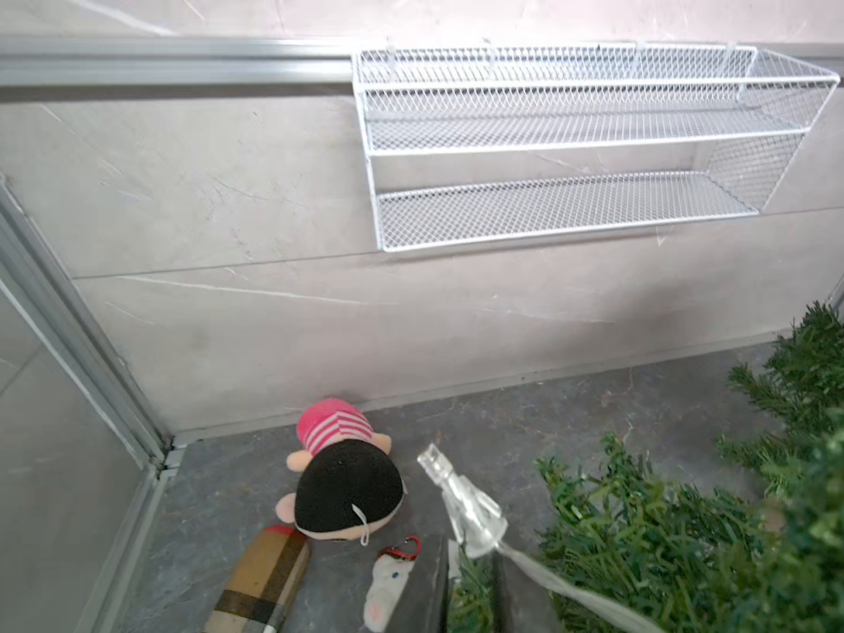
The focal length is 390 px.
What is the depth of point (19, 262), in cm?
38.5
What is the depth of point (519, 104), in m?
0.402
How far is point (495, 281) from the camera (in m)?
0.553
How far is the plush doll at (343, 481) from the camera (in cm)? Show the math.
Physical span ≈ 14.2 cm
Edges: (326, 539), (363, 417)
Span in pixels = √((363 − 326)² + (539 − 417)²) = 127 px
Distance = focal length × physical span / span in pixels = 390 × 14.2 / 127 = 43.6 cm
